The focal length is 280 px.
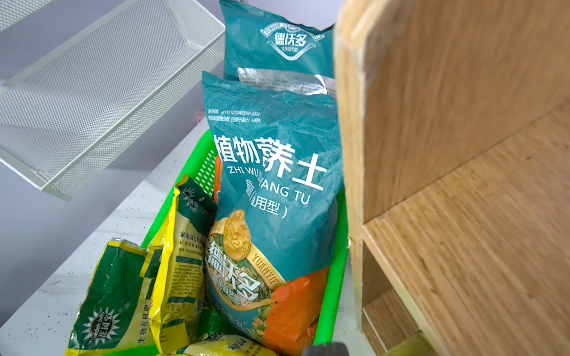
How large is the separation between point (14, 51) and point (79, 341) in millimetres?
353

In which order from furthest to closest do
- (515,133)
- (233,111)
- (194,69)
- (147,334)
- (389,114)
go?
1. (194,69)
2. (147,334)
3. (233,111)
4. (515,133)
5. (389,114)

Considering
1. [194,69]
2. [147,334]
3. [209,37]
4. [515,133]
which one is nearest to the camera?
[515,133]

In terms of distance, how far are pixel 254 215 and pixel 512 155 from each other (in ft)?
0.774

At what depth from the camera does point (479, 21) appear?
0.172 feet

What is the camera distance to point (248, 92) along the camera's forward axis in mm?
329

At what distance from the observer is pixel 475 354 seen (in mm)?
68

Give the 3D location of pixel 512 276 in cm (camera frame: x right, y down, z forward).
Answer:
(6.9, 2.8, 7.5)

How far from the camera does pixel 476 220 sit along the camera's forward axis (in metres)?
0.086

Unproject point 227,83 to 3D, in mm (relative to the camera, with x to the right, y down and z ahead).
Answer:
(-63, -100, 347)

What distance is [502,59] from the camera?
0.206 feet

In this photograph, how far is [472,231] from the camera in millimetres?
84

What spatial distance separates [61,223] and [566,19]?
670 millimetres

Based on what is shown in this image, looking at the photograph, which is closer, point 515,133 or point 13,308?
point 515,133

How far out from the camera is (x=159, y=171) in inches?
24.25

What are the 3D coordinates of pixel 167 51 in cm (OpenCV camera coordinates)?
(-20.6, -21.1, 56.0)

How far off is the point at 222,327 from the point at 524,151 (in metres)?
0.361

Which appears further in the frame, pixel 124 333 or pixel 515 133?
pixel 124 333

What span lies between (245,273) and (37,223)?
416 millimetres

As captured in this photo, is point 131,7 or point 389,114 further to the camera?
point 131,7

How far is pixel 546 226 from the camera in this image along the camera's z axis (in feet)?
0.260

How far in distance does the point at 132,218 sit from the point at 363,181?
57.3cm

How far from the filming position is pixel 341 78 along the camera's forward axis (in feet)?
0.195
